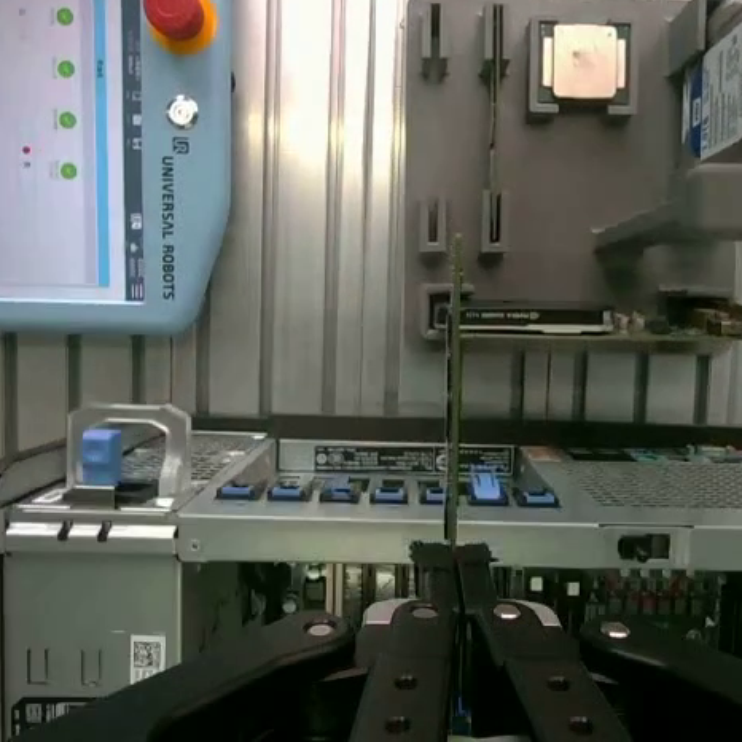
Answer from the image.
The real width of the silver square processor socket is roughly 4.0 centimetres.
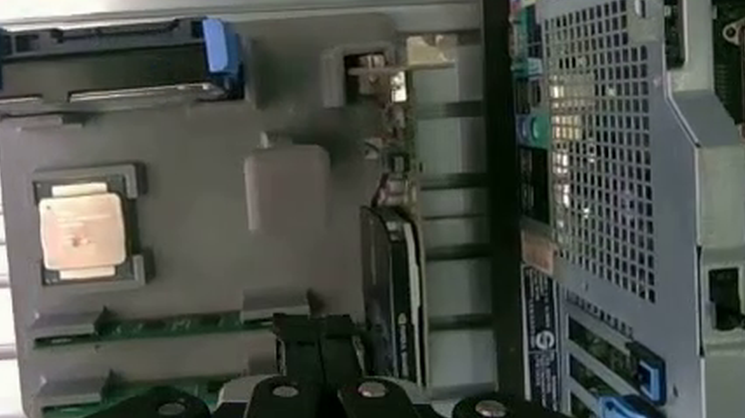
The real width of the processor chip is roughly 4.3 centimetres.
